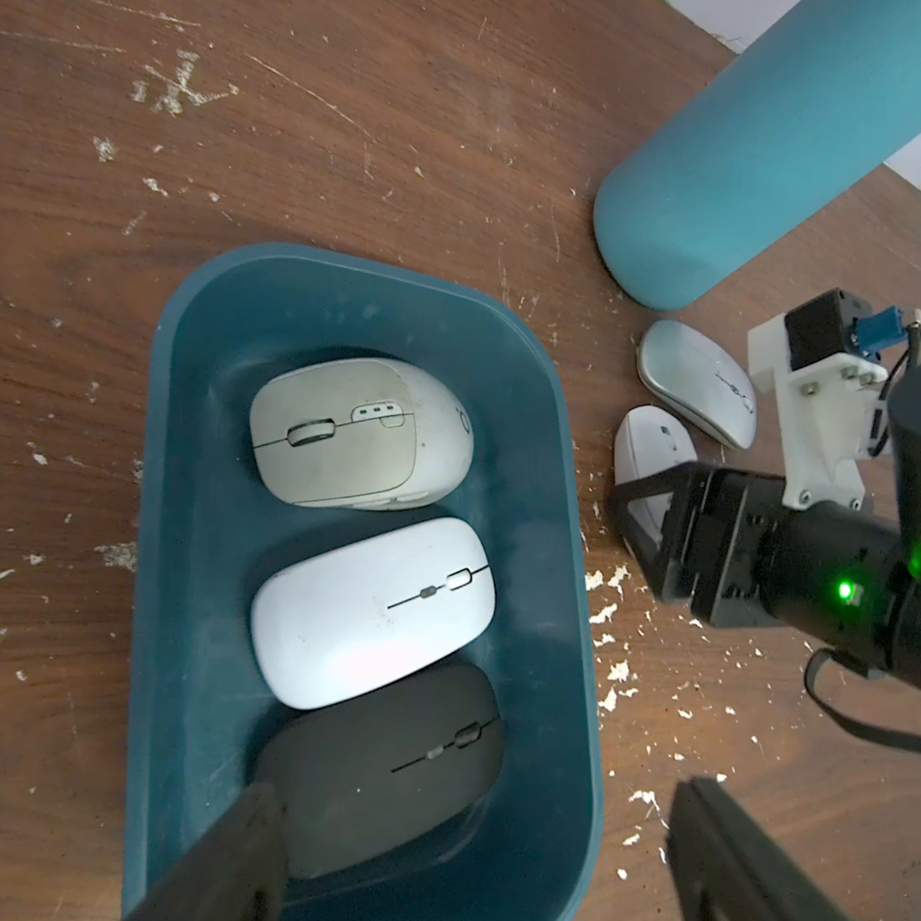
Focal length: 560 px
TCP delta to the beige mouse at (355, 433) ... left by 4.5cm / up by 0.7cm / forward by 14.8cm
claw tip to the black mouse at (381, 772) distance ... 13.8cm
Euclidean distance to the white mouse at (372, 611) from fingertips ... 13.5cm
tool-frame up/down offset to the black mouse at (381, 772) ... down by 10.1cm
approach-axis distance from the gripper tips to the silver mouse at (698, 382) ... 29.8cm
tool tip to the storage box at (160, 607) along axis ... 7.0cm
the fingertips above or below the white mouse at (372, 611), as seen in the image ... below
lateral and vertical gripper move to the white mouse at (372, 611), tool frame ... left by 3.8cm / down by 5.3cm
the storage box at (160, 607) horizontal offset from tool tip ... left by 9.0cm
